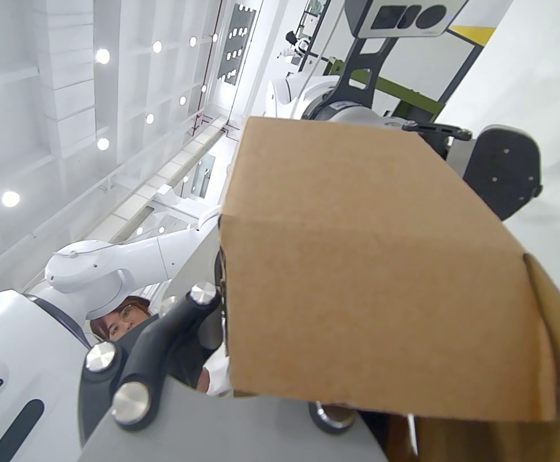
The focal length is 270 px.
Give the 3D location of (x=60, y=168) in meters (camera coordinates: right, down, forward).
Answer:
(-3.553, -1.012, 3.874)

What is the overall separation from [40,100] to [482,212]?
5.26 meters

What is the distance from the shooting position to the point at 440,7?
157mm

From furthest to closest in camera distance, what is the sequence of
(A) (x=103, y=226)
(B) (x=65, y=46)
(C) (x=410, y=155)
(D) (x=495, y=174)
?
(A) (x=103, y=226) → (B) (x=65, y=46) → (D) (x=495, y=174) → (C) (x=410, y=155)

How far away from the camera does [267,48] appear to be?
5.19 metres

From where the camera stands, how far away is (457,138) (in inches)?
6.91

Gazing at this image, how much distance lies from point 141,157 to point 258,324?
6.30 meters

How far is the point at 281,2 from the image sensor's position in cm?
479.5

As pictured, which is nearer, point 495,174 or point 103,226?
point 495,174

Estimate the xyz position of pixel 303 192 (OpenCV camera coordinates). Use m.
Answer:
(0.007, -0.012, 0.079)

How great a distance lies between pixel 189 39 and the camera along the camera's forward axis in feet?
16.34

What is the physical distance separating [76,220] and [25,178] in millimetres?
1083

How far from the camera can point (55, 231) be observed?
407.2cm

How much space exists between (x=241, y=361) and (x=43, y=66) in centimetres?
512.8

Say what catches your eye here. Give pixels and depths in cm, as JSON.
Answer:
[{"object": "carton", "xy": [371, 281], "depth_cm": 6.4}]

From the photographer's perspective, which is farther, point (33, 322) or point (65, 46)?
point (65, 46)

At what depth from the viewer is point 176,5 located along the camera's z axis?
437.6 cm

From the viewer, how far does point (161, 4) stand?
406.9 centimetres
